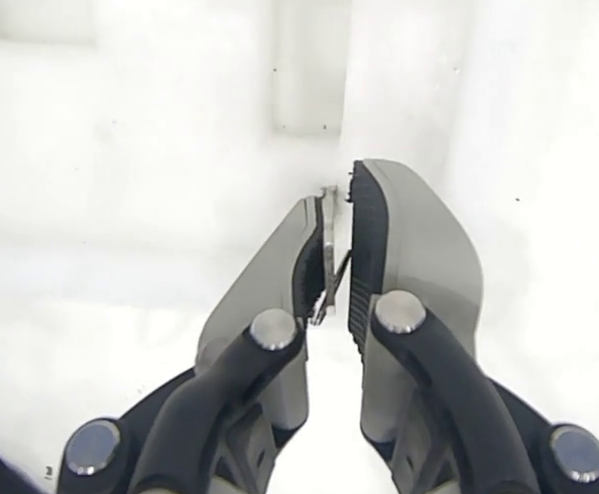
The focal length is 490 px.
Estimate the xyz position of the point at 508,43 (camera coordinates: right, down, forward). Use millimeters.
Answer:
(58, -57, 125)

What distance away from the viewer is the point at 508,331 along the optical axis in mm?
210

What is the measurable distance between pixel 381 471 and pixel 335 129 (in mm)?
194

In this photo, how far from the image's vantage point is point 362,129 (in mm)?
146

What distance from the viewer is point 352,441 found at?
0.253 m

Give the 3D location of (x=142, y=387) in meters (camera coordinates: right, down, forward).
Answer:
(-0.078, 0.069, 0.253)

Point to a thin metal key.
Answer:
(329,263)

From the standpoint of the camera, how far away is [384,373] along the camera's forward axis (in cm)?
8.5

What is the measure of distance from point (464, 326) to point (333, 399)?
16.0 cm

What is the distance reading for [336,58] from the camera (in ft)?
0.449

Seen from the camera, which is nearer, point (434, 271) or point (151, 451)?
point (151, 451)

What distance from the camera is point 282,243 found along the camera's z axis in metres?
0.112

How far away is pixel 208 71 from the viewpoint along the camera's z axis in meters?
0.145

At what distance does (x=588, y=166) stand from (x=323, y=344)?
13.6cm

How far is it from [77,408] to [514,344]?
8.67 inches

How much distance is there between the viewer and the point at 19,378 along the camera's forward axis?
0.261 m

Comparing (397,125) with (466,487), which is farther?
(397,125)

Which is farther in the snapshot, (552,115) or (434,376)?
(552,115)
